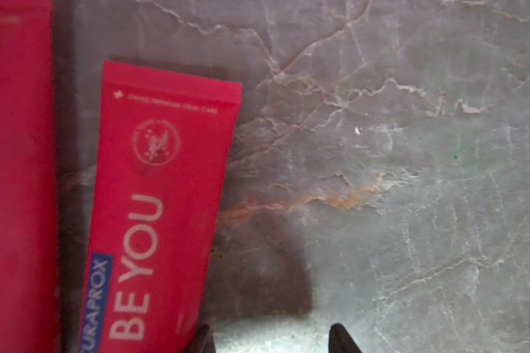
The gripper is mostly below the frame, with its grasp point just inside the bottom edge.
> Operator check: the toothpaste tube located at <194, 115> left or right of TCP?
Left.
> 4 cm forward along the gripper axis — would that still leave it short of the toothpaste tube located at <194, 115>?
No.
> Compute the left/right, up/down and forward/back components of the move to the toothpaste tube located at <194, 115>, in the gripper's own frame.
2.4 cm to the left; 7.2 cm up; 2.0 cm forward.
